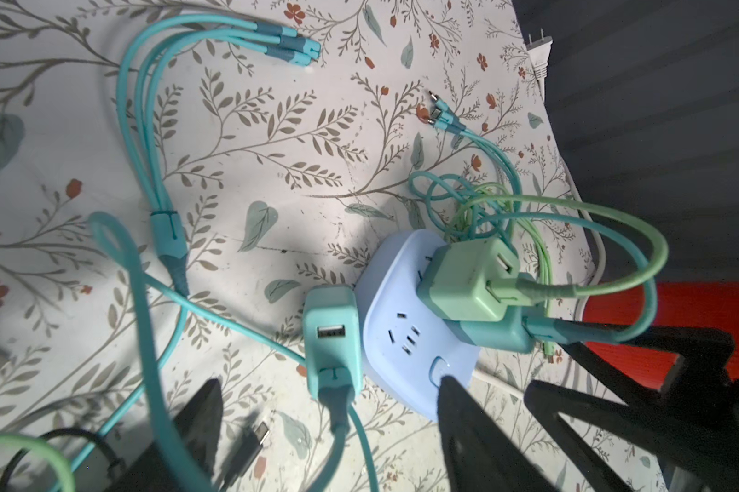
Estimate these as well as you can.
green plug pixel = 466,282
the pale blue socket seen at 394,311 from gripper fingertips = 103 mm
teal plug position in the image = 491,334
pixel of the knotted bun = knotted bun not found
